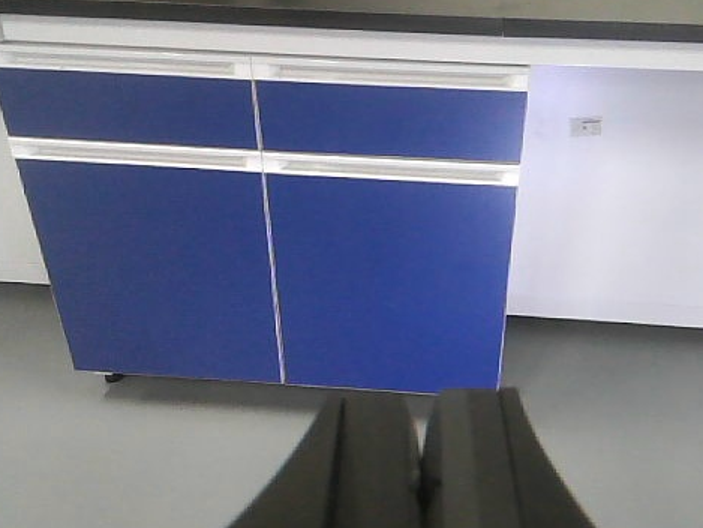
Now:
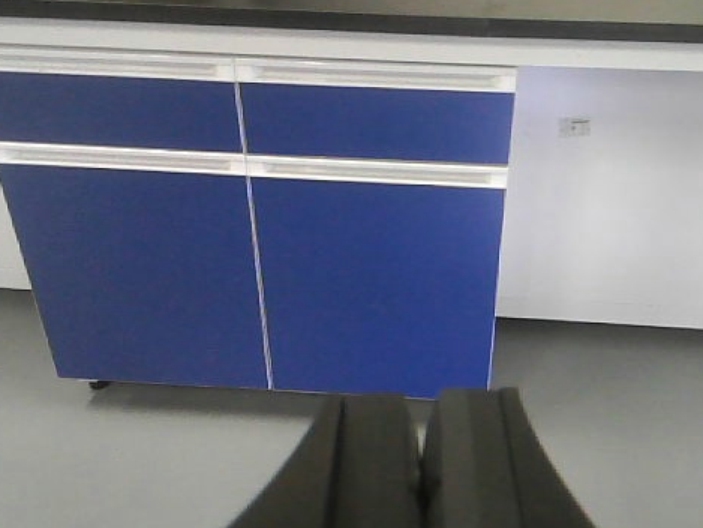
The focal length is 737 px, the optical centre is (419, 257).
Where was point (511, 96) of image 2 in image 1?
[524, 95]
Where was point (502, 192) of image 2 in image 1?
[514, 190]
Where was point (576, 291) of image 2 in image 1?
[586, 290]
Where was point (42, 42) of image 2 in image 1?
[63, 40]
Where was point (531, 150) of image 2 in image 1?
[543, 149]
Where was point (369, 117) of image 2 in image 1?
[383, 115]
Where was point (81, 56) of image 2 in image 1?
[101, 54]
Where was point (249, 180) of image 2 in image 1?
[264, 177]
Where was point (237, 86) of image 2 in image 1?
[254, 84]
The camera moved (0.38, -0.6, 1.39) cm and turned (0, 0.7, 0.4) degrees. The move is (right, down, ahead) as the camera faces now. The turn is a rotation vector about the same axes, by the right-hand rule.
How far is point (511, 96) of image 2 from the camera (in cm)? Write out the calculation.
In image 1: (524, 95)
Lens distortion: small
With the camera's turn undone = (524, 95) rotated by (0, -0.7, -0.4) degrees = (514, 95)
Shift in x = 514 − 511 = 3 px, too small to triangulate
Depth by eye ≈ 102.1 cm
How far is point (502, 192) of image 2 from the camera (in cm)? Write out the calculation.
In image 1: (514, 190)
Lens distortion: small
With the camera's turn undone = (514, 190) rotated by (0, -0.7, -0.4) degrees = (504, 189)
Shift in y = 189 − 192 = -3 px, too small to triangulate
Depth by eye ≈ 109.3 cm
